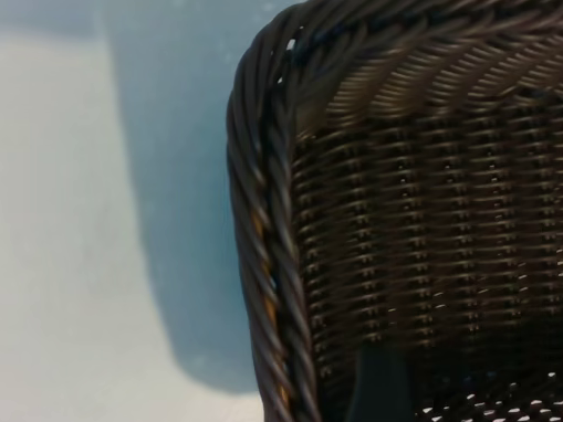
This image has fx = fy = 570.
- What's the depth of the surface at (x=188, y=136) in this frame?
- ~6.8 inches.
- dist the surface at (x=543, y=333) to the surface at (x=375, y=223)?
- ~3.1 inches.
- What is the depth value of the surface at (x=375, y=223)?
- ~7.2 inches.
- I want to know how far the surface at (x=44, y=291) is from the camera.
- ~6.6 inches.
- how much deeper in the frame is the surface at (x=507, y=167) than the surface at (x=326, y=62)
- ~3.1 inches.
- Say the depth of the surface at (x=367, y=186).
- ~7.1 inches.
